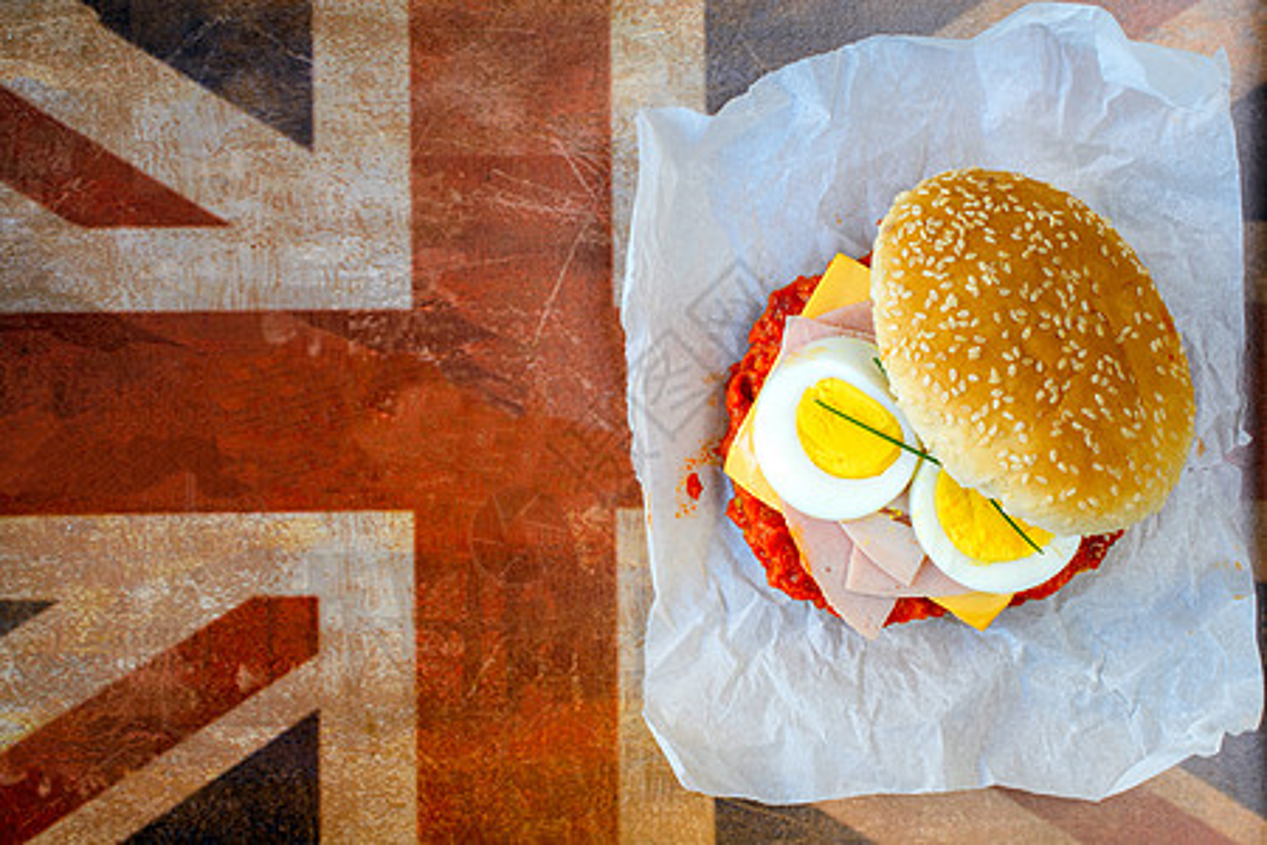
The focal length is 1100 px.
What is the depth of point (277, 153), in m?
0.362
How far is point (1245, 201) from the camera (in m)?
0.366
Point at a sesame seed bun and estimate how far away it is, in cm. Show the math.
Position in the image: (1031, 350)
Endpoints: (919, 184), (1144, 516)
Span in the image = √((1144 - 919)² + (516 - 184)²) = 401 px
Actual span ≈ 10.4 cm
Depth = focal length · actual span / span in the image = 1100 · 10.4 / 401 = 28.5 cm
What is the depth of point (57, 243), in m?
0.364
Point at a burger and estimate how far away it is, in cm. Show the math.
Position in the image: (958, 407)
Endpoints: (761, 559), (1138, 266)
Span in the image = √((1138 - 761)² + (559 - 266)²) = 477 px
Actual span ≈ 12.9 cm
Depth = focal length · actual span / span in the image = 1100 · 12.9 / 477 = 29.7 cm
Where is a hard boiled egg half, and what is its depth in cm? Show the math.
Position in the image: (831, 432)
Endpoints: (809, 345), (854, 516)
Span in the image = √((854 - 809)² + (516 - 345)²) = 177 px
Actual span ≈ 5.0 cm
Depth = focal length · actual span / span in the image = 1100 · 5.0 / 177 = 31.1 cm
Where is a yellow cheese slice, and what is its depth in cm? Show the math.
Position in the image: (820, 302)
Endpoints: (741, 485), (851, 260)
Span in the image = √((851 - 741)² + (485 - 260)²) = 250 px
Actual span ≈ 7.4 cm
Depth = focal length · actual span / span in the image = 1100 · 7.4 / 250 = 32.6 cm
